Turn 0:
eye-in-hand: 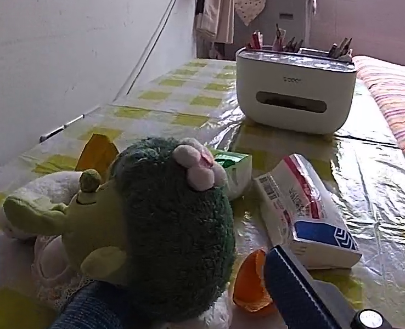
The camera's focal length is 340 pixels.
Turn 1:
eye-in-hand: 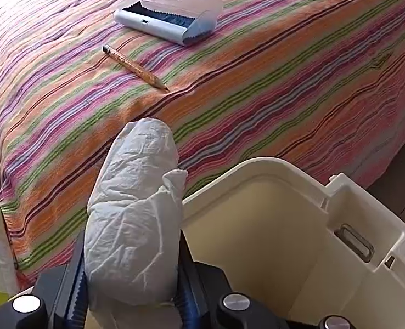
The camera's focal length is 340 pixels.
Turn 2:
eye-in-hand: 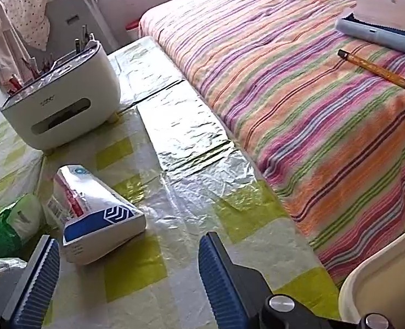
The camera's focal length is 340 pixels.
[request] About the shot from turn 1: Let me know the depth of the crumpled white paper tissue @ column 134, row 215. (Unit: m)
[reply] 0.099 meters
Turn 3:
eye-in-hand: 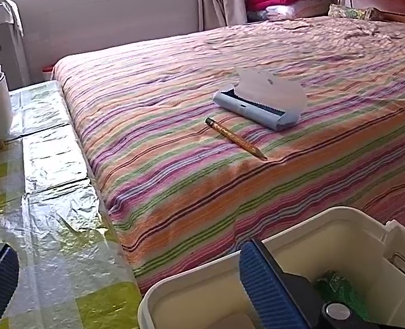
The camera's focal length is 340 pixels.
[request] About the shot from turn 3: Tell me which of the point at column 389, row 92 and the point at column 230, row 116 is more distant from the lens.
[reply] the point at column 389, row 92
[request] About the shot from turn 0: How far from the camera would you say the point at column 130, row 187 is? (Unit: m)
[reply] 0.173 meters
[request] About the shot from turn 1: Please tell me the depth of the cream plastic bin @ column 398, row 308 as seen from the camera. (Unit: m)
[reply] 0.158 meters
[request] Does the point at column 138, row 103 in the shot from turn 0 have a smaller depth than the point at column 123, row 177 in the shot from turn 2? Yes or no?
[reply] no
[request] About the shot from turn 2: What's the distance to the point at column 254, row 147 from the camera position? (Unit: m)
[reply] 0.383 meters
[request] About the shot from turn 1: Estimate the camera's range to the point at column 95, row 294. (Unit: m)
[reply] 0.093 meters
